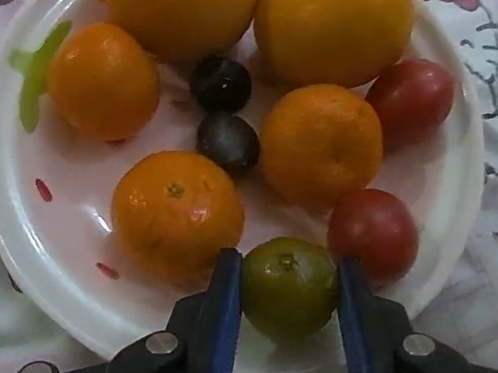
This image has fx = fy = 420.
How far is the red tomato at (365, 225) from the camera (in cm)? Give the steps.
Real span: about 3.3 cm
Edges: (334, 204), (415, 260)
Span in pixels = sqrt((415 - 334)^2 + (260 - 204)^2) = 98 px
Distance from the camera = focal length * real span / span in pixels = 420 * 3.3 / 98 = 14.1 cm
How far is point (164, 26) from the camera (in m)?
0.14
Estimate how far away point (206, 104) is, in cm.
15.8
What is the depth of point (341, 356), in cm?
12.0
